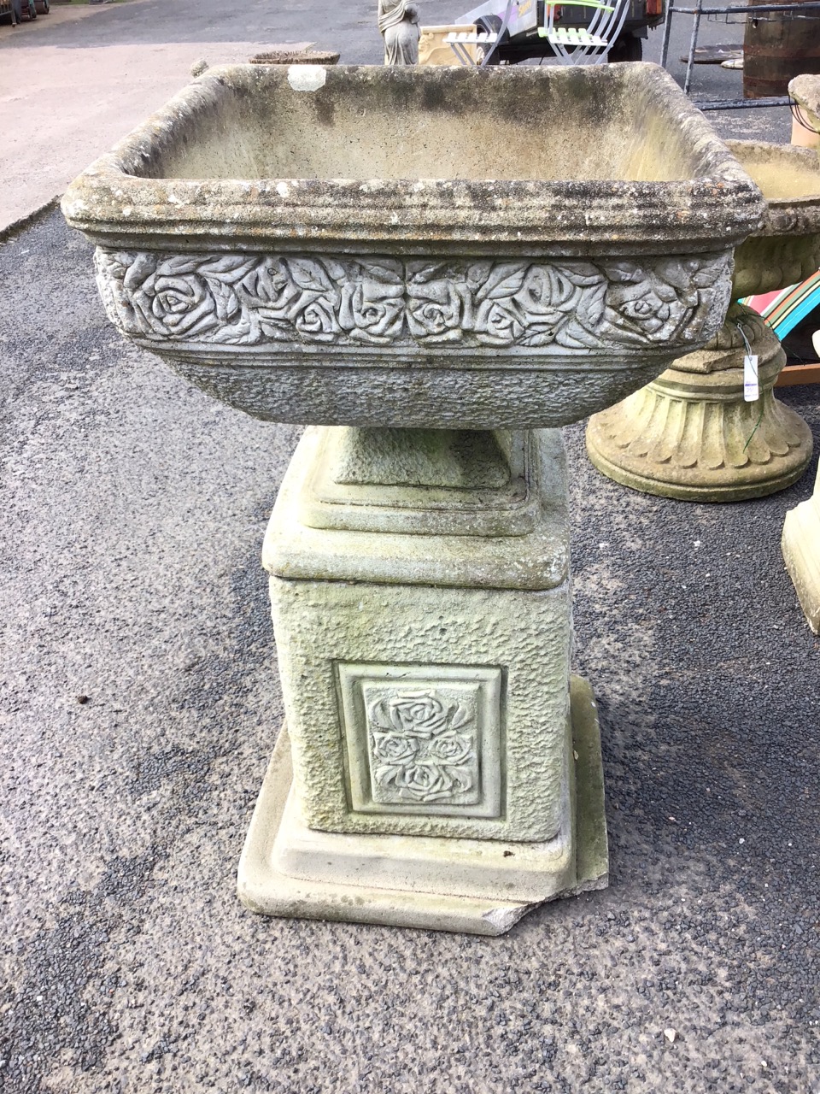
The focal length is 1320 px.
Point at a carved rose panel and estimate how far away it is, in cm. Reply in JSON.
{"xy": [411, 301], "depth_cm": 97.3}
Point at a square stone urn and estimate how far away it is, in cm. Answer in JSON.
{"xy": [424, 432], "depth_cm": 117.4}
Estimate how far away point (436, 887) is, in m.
1.34
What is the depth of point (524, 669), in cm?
121.5
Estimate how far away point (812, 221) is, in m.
1.72
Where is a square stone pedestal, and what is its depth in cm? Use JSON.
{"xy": [424, 687], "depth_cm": 123.9}
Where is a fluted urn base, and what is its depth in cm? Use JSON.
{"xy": [706, 425], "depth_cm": 198.0}
